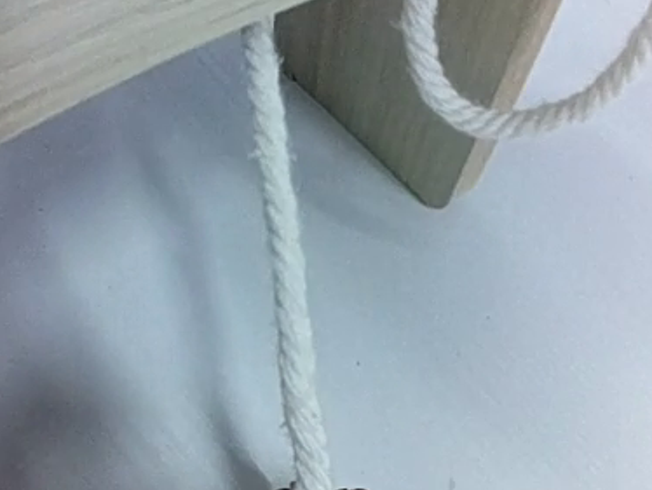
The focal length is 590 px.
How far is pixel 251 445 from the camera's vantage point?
0.115 meters

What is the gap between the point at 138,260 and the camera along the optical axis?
134 mm

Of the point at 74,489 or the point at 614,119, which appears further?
the point at 614,119

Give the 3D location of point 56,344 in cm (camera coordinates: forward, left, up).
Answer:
(11.9, 5.8, -2.2)

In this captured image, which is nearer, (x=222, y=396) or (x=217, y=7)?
(x=217, y=7)

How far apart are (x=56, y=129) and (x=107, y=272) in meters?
0.050

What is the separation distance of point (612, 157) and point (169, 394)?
0.158 metres

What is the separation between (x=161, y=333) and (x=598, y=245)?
0.402 ft

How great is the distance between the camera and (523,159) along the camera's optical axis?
0.577 feet

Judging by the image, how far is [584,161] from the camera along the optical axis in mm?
181

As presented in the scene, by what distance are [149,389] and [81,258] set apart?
0.120 ft

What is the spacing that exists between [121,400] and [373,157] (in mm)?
94

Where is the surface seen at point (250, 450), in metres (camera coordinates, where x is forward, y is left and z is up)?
(0.114, 0.015, -0.041)

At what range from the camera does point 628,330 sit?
5.74 inches

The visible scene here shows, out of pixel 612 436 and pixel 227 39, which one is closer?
pixel 612 436

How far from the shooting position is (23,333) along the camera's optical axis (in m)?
0.118

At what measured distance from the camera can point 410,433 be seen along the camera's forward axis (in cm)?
12.2

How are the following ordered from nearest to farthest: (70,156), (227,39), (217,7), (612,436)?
1. (217,7)
2. (612,436)
3. (70,156)
4. (227,39)

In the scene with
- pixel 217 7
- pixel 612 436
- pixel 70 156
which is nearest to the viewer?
pixel 217 7

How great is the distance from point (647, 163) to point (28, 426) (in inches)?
7.98

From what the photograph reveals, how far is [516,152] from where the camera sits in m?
0.177

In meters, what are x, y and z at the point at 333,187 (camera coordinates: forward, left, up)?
(0.156, -0.002, 0.015)

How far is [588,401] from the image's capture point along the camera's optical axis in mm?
132
